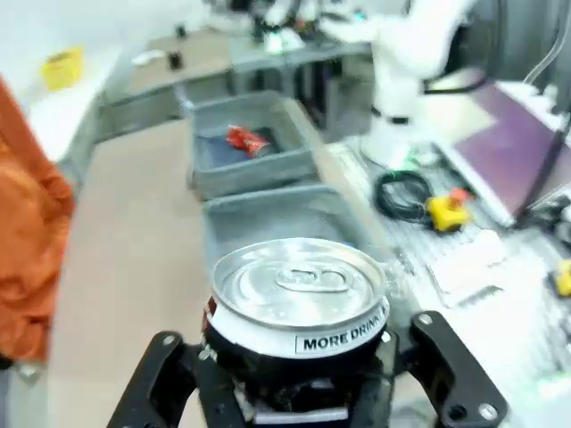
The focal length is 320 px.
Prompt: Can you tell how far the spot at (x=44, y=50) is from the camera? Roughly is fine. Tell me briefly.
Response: Around 2.0 meters.

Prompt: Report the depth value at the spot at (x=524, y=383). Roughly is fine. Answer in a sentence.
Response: It's 0.4 meters away.

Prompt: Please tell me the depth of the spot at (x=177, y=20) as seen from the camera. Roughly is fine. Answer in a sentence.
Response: It's about 2.4 meters away.

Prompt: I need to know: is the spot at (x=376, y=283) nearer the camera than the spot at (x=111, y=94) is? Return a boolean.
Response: True

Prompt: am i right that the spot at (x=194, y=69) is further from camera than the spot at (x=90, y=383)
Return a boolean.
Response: True

